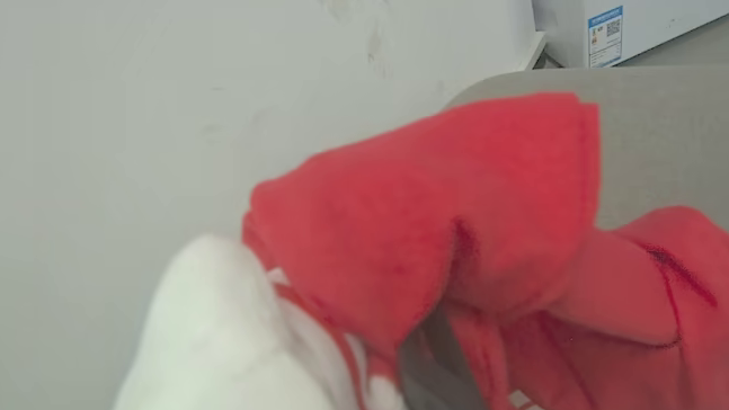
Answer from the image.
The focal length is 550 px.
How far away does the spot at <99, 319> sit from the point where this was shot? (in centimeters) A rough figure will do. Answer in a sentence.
Seen from the camera, the spot at <99, 319> lies at a depth of 42 cm.
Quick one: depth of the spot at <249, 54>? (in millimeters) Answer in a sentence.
The camera sees the spot at <249, 54> at a depth of 489 mm.
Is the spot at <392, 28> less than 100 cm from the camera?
Yep.
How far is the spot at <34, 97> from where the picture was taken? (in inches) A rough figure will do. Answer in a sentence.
From where the picture was taken, the spot at <34, 97> is about 14 in away.
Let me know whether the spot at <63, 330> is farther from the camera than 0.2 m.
Yep.
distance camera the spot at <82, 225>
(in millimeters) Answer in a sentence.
Measured from the camera, the spot at <82, 225> is 402 mm away.
